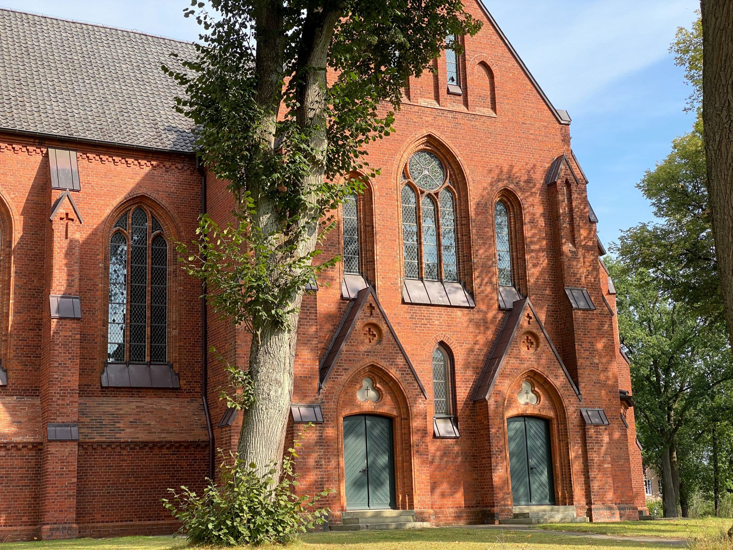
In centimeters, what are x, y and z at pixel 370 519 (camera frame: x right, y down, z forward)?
(9, 524, 1722)

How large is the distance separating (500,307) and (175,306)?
8.14 meters

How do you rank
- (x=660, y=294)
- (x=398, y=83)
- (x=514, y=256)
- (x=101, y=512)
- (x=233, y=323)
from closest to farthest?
(x=233, y=323) → (x=398, y=83) → (x=101, y=512) → (x=514, y=256) → (x=660, y=294)

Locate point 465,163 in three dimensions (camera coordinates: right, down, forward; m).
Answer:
(2.54, -2.87, 20.70)

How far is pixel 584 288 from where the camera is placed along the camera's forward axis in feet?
68.8

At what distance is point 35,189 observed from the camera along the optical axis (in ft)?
62.4

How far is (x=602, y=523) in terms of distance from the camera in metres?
18.3

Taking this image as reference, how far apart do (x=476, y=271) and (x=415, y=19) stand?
7.35 metres

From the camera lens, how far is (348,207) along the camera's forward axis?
1945cm

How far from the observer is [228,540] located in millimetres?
10086

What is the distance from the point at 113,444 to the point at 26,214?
18.9ft

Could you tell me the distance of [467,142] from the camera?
68.7 feet

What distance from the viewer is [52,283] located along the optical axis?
1780 cm

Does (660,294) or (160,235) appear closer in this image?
(160,235)

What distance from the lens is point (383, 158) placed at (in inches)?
779

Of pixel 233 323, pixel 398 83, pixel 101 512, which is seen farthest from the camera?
pixel 101 512

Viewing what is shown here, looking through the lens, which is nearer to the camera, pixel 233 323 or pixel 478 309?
pixel 233 323

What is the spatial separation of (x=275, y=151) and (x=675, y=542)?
886 centimetres

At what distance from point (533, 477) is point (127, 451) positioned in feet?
31.3

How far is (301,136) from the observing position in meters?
11.8

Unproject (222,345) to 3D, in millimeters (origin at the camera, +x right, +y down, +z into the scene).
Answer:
(-3335, 1636, 18656)

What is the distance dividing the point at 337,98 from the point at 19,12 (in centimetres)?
1513

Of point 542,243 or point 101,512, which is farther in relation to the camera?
point 542,243
